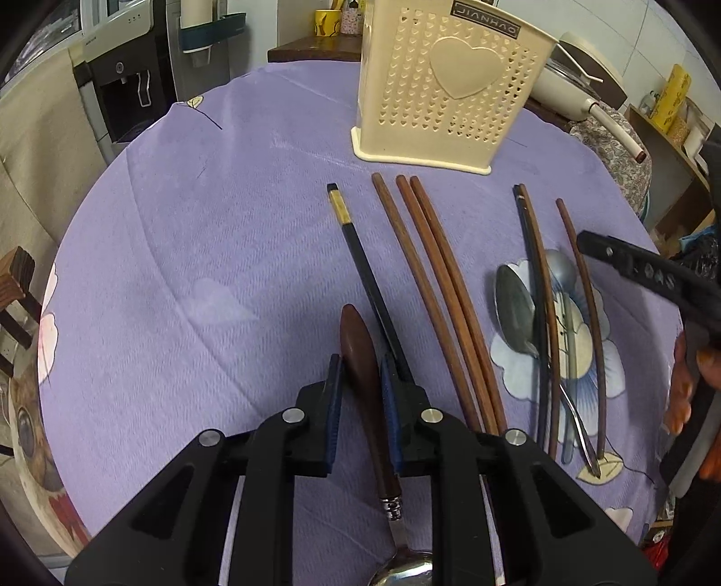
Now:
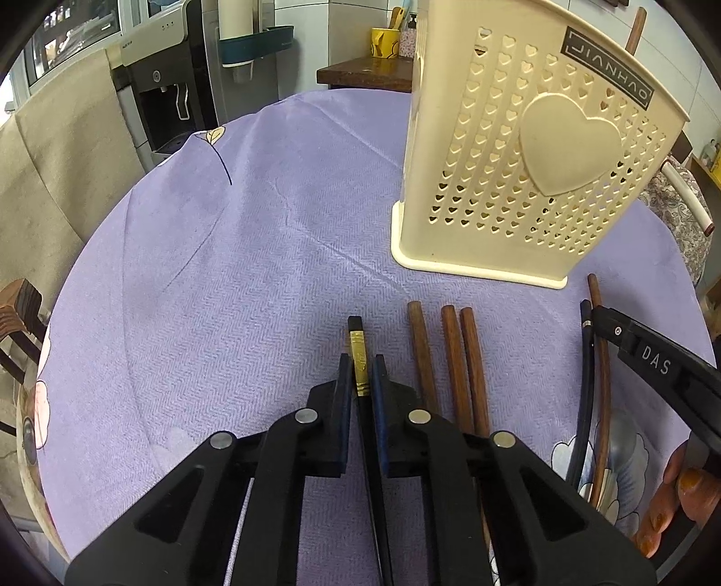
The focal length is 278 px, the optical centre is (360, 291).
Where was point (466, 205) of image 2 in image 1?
[403, 110]
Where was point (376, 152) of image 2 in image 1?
[333, 100]
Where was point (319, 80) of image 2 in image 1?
[270, 59]
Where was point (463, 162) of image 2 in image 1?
[397, 81]
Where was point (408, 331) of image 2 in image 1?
[374, 191]
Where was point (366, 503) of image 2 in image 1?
[368, 297]
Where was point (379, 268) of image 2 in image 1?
[347, 162]
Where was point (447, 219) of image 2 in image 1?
[391, 121]
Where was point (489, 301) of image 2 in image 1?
[429, 177]
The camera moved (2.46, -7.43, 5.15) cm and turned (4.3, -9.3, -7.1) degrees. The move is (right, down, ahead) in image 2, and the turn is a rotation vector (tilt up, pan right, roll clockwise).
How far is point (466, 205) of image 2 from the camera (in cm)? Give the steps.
Match in image 1: (403, 110)
Lens distortion: too large to triangulate
Depth by eye: about 12.1 cm
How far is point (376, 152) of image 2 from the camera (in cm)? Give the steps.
Match in image 1: (333, 100)
Lens distortion: too large to triangulate
Depth by eye: about 22.8 cm
